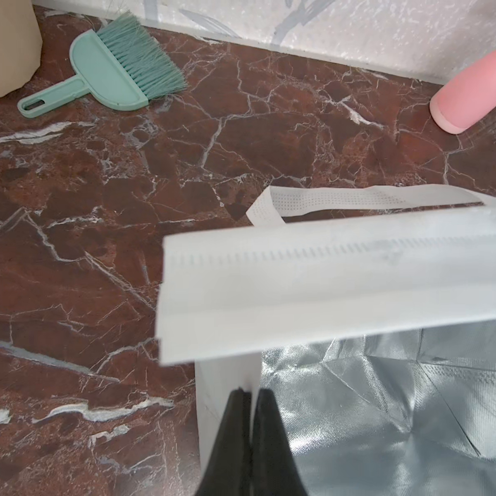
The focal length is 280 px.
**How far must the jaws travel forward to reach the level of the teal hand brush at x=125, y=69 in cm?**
36.7cm

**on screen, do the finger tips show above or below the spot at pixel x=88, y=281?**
Below

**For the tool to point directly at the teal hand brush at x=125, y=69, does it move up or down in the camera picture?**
Up

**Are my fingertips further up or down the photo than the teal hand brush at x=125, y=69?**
Down

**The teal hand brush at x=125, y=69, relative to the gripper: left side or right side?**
Left

